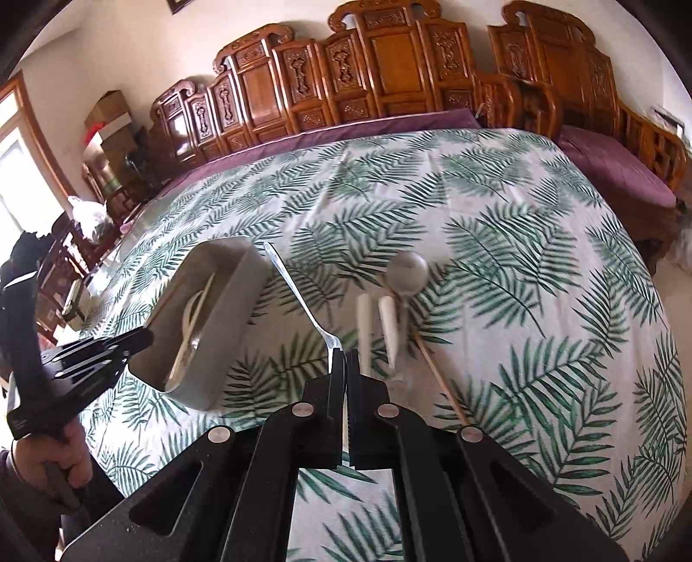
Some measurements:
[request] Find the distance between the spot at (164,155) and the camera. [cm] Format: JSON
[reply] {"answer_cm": 144.0}
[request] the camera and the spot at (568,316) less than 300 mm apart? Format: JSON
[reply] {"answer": true}
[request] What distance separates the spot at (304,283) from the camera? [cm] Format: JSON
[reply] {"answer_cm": 30.9}
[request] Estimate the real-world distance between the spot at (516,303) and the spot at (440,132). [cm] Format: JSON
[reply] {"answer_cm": 46.6}
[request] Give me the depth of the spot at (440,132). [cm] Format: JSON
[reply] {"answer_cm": 49.6}
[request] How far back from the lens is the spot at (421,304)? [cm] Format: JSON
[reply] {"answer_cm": 25.0}
